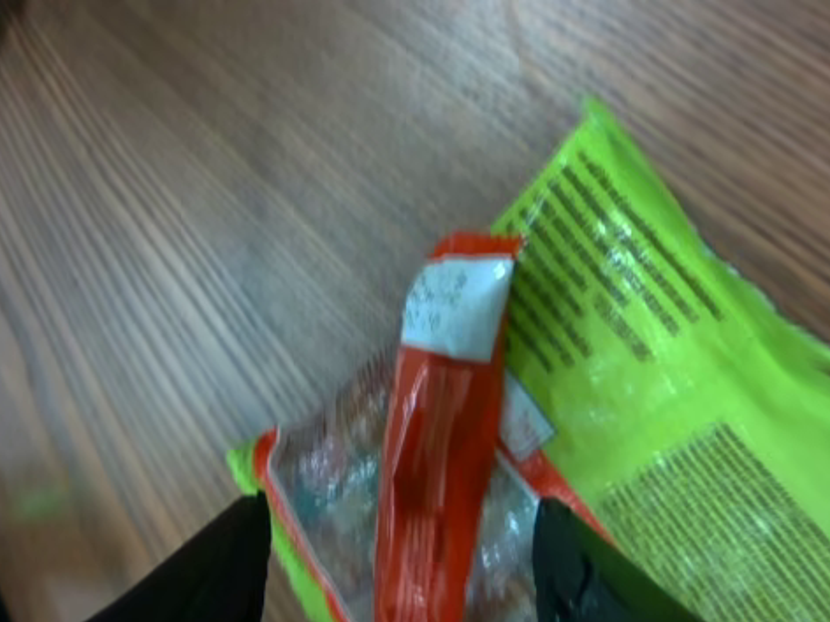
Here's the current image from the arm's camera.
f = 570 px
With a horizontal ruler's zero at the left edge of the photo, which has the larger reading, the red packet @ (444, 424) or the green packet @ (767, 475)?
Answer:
the green packet
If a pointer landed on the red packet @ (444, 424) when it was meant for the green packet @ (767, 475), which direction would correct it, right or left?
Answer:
right
